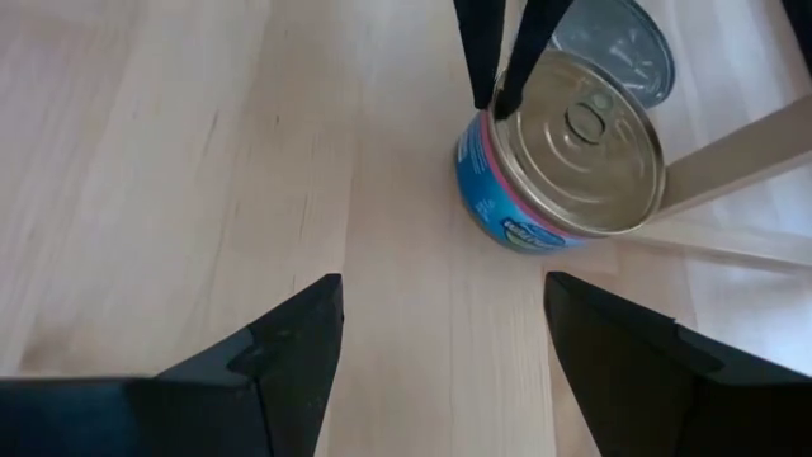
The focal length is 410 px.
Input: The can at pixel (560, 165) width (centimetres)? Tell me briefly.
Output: The width of the can at pixel (560, 165) is 6.3 cm.
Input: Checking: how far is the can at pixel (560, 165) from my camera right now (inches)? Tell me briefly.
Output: The camera sees the can at pixel (560, 165) at a depth of 6.4 in.
